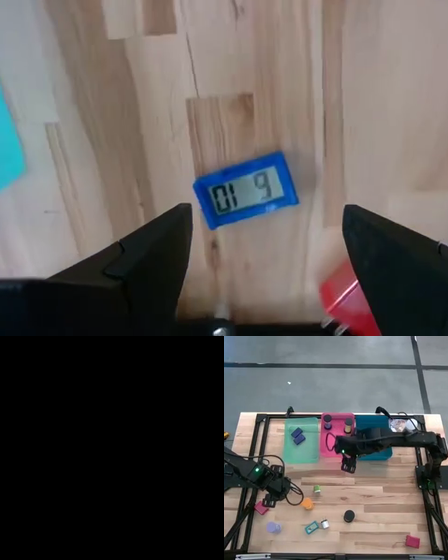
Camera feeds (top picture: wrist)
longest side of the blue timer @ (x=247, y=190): 63 millimeters
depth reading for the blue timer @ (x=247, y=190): 203 millimeters
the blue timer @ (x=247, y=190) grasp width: 37 millimeters
